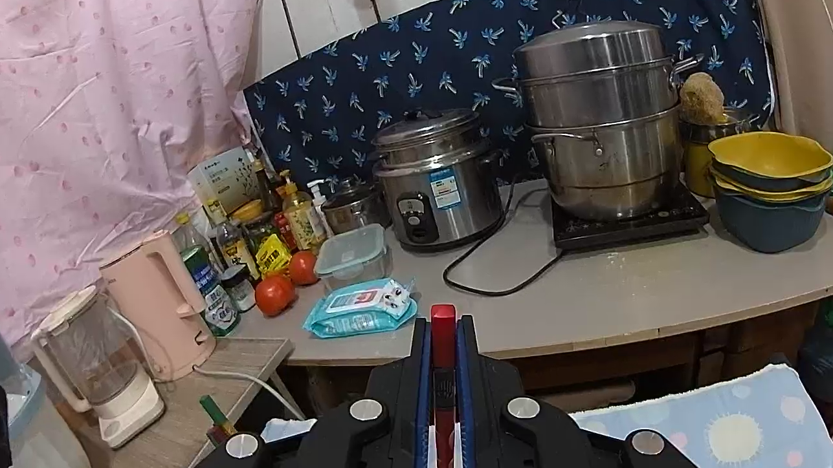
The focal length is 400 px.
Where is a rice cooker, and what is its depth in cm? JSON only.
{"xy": [436, 167], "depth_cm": 75.9}
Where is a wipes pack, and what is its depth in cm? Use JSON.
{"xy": [382, 304], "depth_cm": 63.4}
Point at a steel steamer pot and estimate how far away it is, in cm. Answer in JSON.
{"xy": [598, 88], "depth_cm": 56.0}
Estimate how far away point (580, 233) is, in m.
0.66
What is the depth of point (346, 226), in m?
1.03
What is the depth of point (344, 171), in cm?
117.5
